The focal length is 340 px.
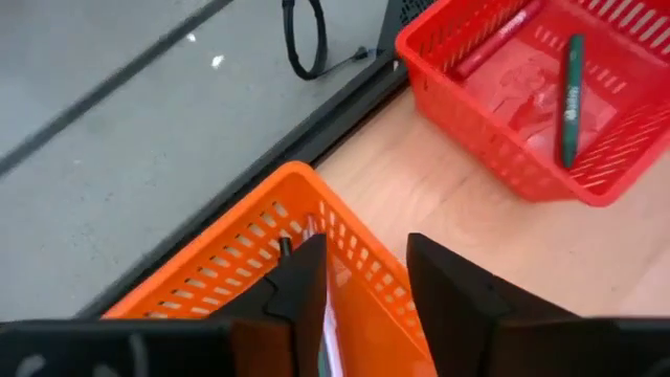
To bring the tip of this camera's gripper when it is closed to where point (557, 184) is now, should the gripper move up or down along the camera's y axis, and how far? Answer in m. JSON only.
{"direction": "up", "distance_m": 0.022}

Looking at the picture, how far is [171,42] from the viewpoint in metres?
1.316

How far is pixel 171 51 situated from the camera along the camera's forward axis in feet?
4.262

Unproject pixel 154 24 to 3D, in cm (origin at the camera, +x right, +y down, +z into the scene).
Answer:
(-73.9, -67.5, 135.4)

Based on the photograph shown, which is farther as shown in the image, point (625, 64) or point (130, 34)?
point (130, 34)

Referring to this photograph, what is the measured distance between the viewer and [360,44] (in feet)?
3.879

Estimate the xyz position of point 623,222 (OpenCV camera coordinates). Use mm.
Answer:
(148, 16, 173)

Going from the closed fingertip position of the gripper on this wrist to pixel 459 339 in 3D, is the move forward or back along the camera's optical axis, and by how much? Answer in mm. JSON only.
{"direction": "back", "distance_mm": 38}

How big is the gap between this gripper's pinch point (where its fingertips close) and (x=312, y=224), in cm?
5.3

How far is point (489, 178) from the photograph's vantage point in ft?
0.616

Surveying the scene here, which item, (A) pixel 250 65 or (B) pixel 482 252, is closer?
(B) pixel 482 252

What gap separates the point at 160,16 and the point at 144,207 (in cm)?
81.4

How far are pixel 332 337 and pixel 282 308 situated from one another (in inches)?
4.05

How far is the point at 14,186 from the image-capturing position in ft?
3.886

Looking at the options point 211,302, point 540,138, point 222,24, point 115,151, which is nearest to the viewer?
point 211,302

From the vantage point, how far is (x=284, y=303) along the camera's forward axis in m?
0.063

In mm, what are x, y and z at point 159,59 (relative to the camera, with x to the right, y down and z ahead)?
(-685, -511, 1293)

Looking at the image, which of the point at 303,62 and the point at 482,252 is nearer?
the point at 482,252

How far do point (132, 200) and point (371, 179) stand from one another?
1161mm

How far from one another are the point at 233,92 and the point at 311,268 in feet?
4.085

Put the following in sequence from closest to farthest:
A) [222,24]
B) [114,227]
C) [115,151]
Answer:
[114,227], [115,151], [222,24]

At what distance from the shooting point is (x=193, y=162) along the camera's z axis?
3.739ft

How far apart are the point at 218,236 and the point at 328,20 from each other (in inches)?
49.95

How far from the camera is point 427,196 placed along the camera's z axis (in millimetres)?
188

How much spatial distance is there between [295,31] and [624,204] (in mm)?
1182

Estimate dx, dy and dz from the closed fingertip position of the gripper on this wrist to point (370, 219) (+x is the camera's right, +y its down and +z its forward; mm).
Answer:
(8, -4, 76)

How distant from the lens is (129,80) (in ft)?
4.186
